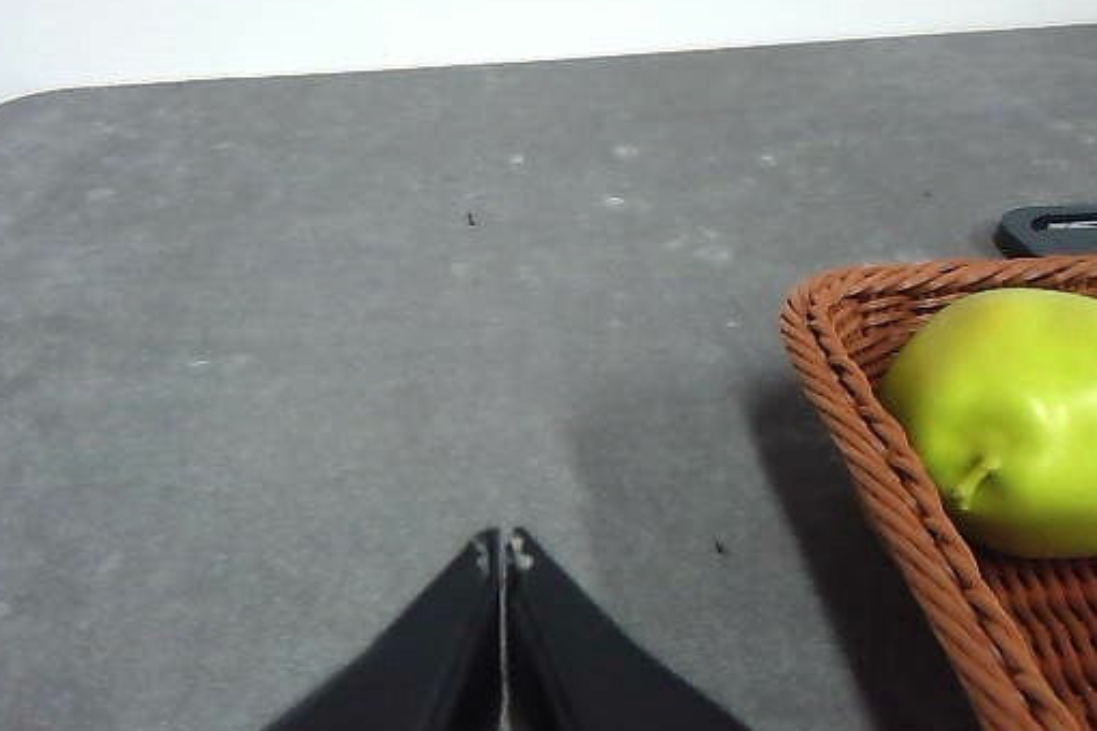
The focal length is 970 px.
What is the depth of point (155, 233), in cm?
51.1
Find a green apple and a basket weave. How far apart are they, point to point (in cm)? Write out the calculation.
Green apple: at (1029, 394), depth ≈ 23.2 cm
Basket weave: at (1057, 643), depth ≈ 24.7 cm
Offset across the image ≈ 6.5 cm
Depth offset = 24.7 − 23.2 = 1.5 cm
Straight-line distance = √(offset across the image² + depth offset²) = √(6.5² + 1.5²) = 6.7 cm
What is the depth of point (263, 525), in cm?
31.8
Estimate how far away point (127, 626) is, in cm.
28.4
